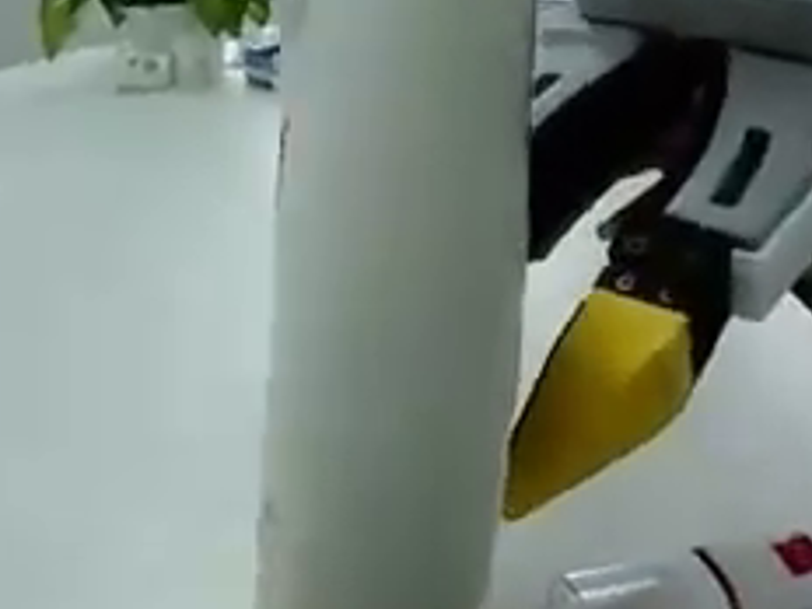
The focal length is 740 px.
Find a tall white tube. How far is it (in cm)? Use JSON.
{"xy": [414, 61], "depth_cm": 6.5}
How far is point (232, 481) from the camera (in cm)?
23.9
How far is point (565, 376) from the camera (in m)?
0.129
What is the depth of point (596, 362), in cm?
12.7
